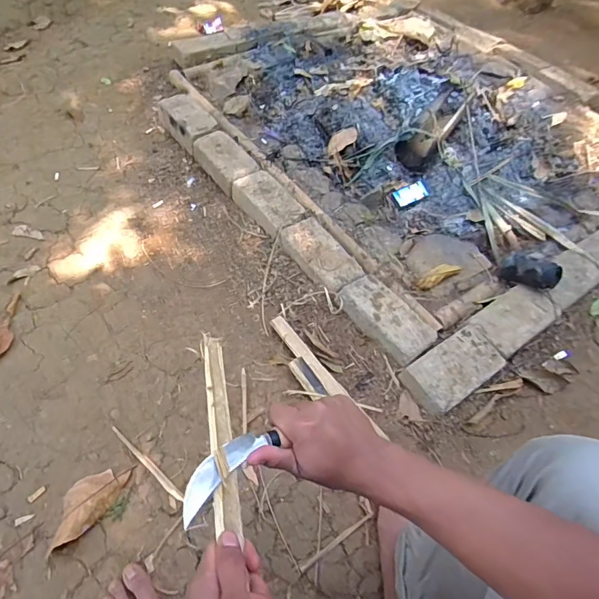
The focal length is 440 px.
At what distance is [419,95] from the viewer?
154.8 cm

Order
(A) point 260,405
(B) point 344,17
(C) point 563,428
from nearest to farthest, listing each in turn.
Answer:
(A) point 260,405 < (C) point 563,428 < (B) point 344,17

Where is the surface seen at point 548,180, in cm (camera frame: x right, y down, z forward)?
(79.2, -39.0, 154.1)

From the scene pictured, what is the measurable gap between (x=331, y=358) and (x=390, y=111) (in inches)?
37.22

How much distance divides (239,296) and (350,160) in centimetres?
63.0

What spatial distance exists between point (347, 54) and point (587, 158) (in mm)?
936

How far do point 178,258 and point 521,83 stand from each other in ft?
4.981

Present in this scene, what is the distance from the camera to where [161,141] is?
135.6 centimetres

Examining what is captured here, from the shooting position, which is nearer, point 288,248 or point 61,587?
point 61,587

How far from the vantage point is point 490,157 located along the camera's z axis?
1474 millimetres

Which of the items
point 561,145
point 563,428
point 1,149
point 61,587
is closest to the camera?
point 61,587

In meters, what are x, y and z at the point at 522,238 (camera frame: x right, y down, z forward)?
(0.584, -0.168, 1.268)

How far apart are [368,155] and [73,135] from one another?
0.929 metres

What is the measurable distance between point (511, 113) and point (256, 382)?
145.9 cm

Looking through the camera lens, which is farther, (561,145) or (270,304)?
(561,145)

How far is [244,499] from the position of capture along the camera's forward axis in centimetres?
78.0

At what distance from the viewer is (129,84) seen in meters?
1.501

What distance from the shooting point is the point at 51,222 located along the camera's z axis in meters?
1.108

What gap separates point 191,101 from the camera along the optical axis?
1.352m

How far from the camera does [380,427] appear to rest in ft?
2.929

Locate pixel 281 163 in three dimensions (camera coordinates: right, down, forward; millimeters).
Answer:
(-59, -395, 1275)

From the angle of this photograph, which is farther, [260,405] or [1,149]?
[1,149]

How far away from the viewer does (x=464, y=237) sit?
1.256 m
